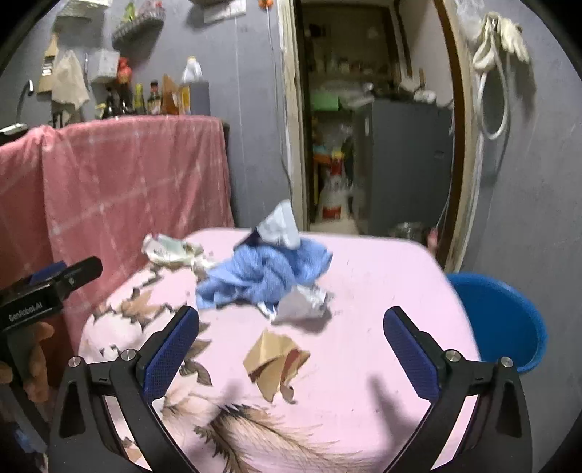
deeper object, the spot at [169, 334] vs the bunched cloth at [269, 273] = the bunched cloth at [269, 273]
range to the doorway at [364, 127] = 1091 mm
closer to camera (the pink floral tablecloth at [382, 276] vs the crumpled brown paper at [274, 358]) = the crumpled brown paper
